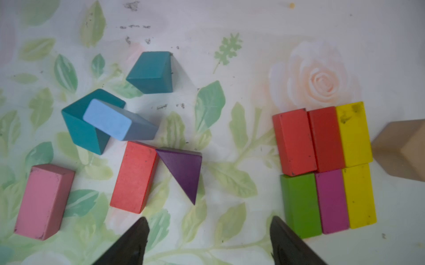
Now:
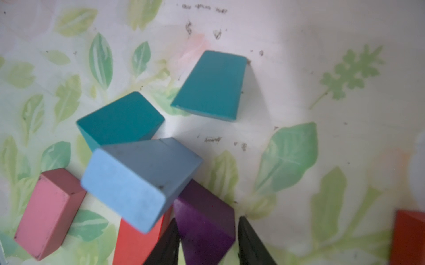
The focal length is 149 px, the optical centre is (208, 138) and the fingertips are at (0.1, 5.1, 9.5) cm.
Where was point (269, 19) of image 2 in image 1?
[177, 27]
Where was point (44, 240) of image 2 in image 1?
[46, 219]
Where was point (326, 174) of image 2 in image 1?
[232, 108]
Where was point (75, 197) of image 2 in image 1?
[66, 178]
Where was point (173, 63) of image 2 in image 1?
[123, 64]
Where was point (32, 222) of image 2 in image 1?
[30, 211]
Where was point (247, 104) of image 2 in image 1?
[177, 79]
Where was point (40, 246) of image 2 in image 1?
[43, 226]
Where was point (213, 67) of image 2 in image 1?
[149, 59]
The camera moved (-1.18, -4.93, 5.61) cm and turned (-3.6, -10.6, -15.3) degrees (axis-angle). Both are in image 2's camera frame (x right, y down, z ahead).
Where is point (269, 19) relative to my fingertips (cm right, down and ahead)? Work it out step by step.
Match in image 1: (177, 27)
Lens distortion: small, but non-square pixels can throw off triangulation
Depth ≈ 9.4 cm
Right of the camera ≈ 3.9 cm
Down from the camera ≈ -7.0 cm
Offset = (right, down, depth) - fingertips = (3.9, -7.0, 9.4) - (0.1, 5.1, 9.5) = (3.8, -12.1, -0.1) cm
Between the fingers? no
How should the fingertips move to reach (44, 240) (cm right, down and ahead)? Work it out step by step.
Match in image 1: (46, 219)
Lens distortion: small
Corrected for the turn = (46, 219) rotated by (3.6, 10.6, 15.3) degrees = (88, 162)
Shift in y = 162 - 240 = -78 px
Pixels from centre = 162 - 138 = 24 px
Depth = (focal length * move down - pixels from centre * move ahead) / shift = (149 * (-4.93) - 24 * 5.61) / (-78) = (-734.57 - 134.64) / (-78) = -869.21 / (-78) = 11.1 cm
Right of the camera ≈ -12.3 cm
Down from the camera ≈ 7.1 cm
Offset = (right, down, depth) - fingertips = (-12.3, 7.1, 11.1) - (0.1, 5.1, 9.5) = (-12.4, 2.0, 1.6) cm
Between the fingers? no
